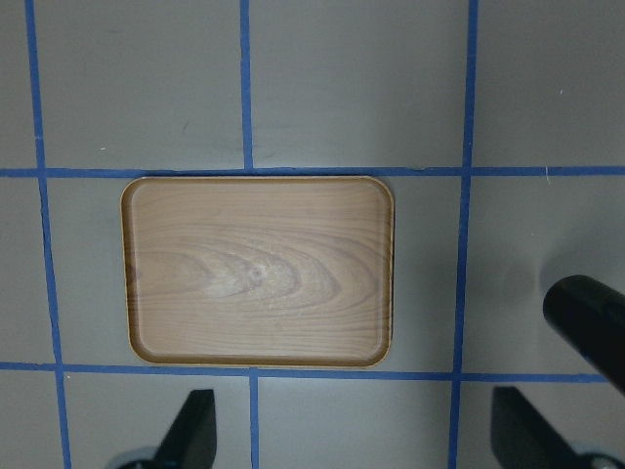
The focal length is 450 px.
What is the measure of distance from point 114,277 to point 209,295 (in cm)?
11.6

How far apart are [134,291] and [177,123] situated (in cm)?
20.5

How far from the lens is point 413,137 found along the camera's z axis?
0.499 meters

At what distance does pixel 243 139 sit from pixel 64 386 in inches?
15.07

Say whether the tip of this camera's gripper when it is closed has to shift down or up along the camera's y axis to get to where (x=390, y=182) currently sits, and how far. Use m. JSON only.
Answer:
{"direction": "up", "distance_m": 0.116}

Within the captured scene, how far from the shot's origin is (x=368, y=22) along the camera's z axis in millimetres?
485

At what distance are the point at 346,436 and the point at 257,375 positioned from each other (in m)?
0.133

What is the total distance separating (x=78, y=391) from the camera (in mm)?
565

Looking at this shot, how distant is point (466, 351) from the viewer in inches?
20.91

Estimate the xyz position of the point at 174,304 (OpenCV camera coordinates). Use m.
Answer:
(-0.170, 0.084, 0.539)

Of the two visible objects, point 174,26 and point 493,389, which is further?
point 493,389

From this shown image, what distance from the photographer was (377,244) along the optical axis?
1.693 feet

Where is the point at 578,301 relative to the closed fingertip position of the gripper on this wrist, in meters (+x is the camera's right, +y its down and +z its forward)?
(0.235, 0.006, 0.266)

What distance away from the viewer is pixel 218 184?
0.517 metres

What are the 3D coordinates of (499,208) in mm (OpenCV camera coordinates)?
(204, -28, 505)

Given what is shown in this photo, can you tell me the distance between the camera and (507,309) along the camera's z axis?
0.521m

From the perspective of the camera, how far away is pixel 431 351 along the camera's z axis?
533mm

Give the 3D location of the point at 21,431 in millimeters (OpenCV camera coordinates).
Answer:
(-380, 255, 578)

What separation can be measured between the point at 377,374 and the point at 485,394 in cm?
13.1

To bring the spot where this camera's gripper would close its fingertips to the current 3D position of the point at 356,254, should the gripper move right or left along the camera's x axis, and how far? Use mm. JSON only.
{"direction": "right", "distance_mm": 34}

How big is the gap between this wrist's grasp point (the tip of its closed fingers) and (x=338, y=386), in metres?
0.405

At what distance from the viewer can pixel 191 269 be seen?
20.95 inches

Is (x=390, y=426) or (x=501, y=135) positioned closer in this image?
(x=501, y=135)

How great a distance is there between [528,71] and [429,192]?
0.165 meters

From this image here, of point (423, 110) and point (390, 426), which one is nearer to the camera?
point (423, 110)
